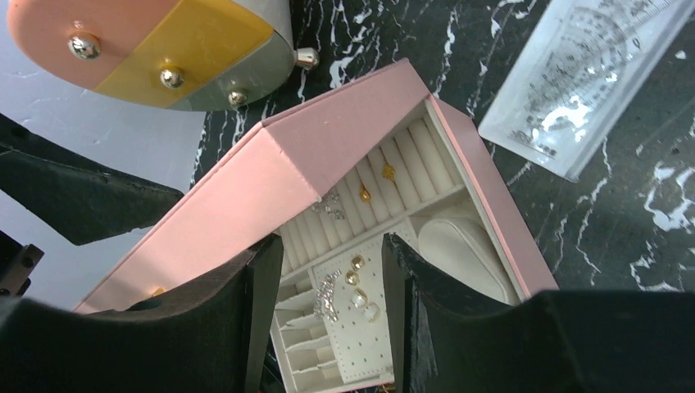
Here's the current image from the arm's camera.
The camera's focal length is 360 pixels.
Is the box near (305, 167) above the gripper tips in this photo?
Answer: yes
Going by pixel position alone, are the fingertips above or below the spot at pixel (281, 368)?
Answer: above
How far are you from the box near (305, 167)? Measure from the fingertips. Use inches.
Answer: 1.9
